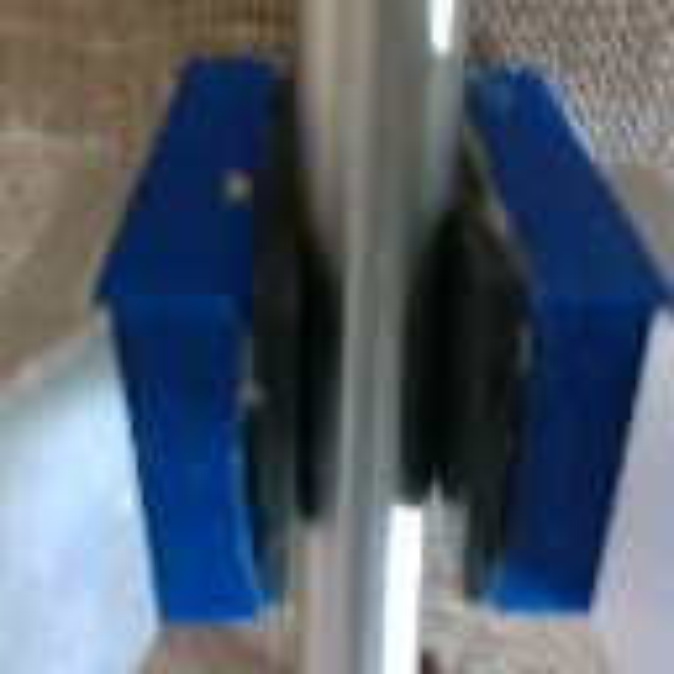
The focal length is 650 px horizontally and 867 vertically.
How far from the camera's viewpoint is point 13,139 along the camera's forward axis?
0.17 m

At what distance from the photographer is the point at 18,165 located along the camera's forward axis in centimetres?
16.7
